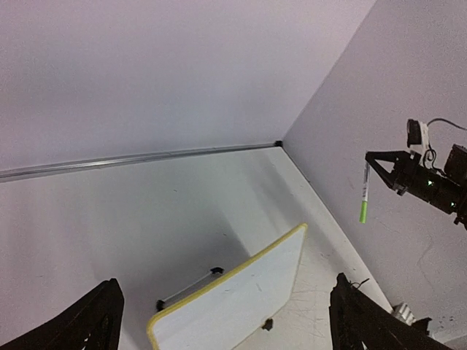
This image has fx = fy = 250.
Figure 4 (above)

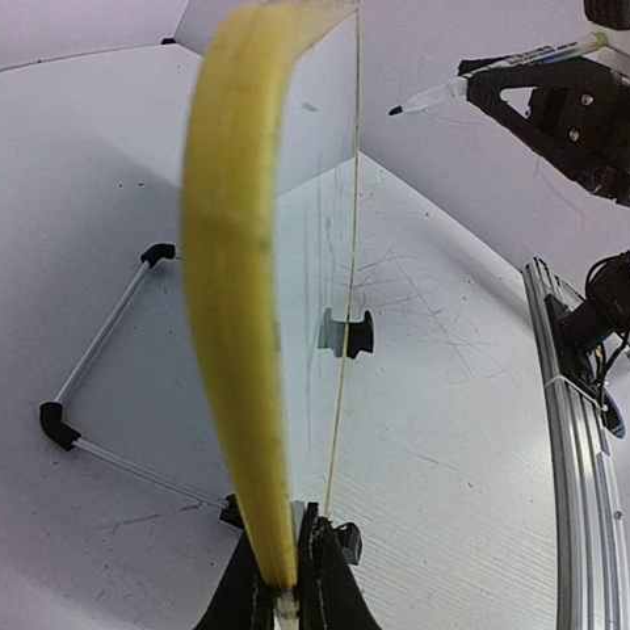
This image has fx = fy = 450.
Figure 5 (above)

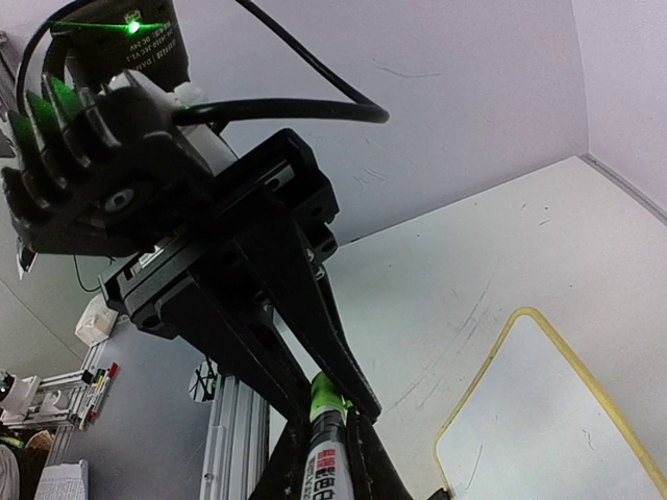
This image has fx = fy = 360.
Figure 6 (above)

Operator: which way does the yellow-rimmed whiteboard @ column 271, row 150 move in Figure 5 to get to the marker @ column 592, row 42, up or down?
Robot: up
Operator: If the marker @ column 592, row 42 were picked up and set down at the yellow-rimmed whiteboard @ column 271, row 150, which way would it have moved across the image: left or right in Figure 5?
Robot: left
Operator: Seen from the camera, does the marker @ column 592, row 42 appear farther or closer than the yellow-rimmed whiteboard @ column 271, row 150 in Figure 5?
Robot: farther
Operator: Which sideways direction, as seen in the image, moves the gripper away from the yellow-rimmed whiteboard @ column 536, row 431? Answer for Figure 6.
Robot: left
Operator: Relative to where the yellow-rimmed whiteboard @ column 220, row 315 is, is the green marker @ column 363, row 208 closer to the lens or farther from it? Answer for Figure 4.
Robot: farther
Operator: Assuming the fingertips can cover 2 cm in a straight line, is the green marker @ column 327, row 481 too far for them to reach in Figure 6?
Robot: yes
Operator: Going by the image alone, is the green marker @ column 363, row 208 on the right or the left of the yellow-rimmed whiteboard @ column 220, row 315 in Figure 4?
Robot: right
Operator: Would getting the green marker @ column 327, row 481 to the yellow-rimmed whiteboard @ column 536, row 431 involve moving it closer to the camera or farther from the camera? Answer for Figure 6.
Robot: farther
